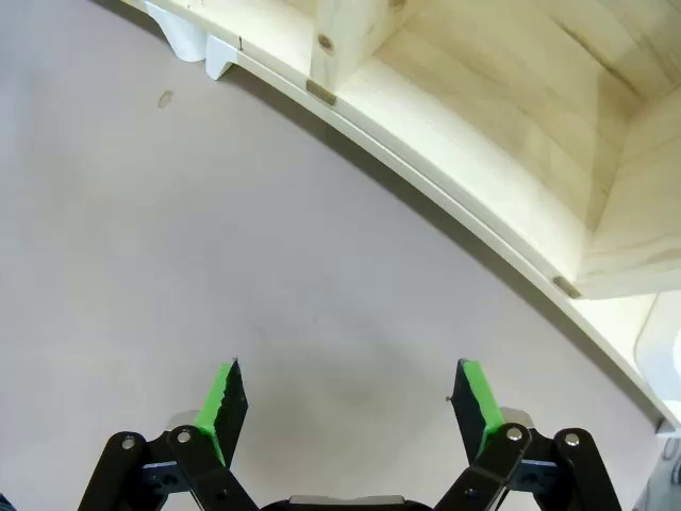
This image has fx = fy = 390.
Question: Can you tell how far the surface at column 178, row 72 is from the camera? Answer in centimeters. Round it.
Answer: The depth is 26 cm.

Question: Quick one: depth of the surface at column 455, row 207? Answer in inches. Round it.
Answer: I'd say 9 in.

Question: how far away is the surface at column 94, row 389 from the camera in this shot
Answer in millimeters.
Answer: Looks like 221 mm.

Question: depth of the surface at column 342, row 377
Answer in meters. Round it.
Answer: About 0.25 m from the camera.

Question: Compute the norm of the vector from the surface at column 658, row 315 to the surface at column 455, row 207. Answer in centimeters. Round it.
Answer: Just about 19 cm.

